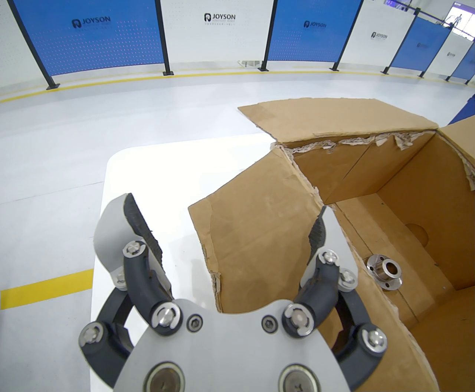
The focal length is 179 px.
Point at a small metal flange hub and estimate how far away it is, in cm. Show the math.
Location: (385, 269)
Edge pixels: (374, 254), (398, 288)
Size in pixels = sqrt((398 - 374)^2 + (288 - 254)^2) = 42 px
Real size: about 5.7 cm
Depth = focal length * real size / size in pixels = 179 * 5.7 / 42 = 24.3 cm
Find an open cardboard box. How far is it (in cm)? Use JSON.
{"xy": [372, 175], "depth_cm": 29.9}
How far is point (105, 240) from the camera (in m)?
0.083
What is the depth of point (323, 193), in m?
0.297
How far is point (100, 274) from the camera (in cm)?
23.2
